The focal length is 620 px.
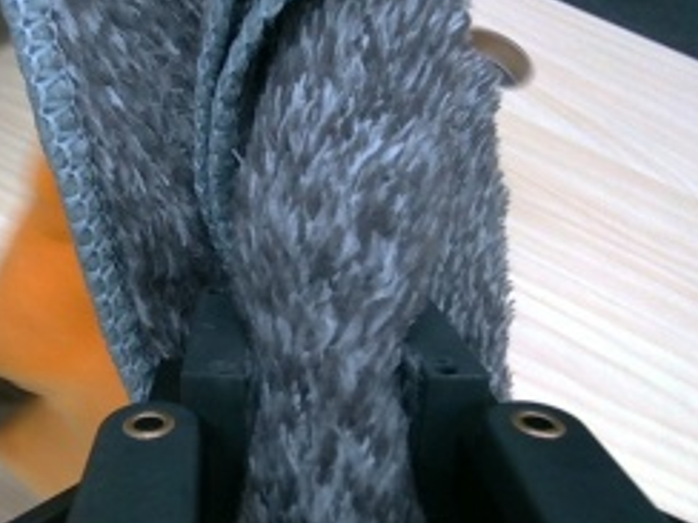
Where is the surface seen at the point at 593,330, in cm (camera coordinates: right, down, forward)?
(10.1, 2.9, 27.8)

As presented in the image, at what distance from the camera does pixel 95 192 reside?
86mm

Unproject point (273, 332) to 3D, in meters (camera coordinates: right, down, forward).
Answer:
(-0.009, 0.009, 0.076)

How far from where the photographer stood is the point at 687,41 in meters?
1.722

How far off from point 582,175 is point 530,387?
0.128m

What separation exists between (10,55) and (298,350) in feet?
0.902

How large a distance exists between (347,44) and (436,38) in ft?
0.040

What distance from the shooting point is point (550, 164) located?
33.0cm

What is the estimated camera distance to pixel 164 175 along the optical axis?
8.8 centimetres

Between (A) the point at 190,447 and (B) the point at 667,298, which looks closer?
(A) the point at 190,447

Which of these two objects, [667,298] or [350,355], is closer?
[350,355]

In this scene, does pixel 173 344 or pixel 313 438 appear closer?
pixel 313 438

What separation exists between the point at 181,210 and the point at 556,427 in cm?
5.7

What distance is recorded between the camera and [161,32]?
3.43 inches

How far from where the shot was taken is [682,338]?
289mm

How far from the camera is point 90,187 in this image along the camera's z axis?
0.085 m

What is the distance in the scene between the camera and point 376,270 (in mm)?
78

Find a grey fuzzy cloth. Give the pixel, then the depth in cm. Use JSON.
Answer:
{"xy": [336, 127], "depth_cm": 8.1}
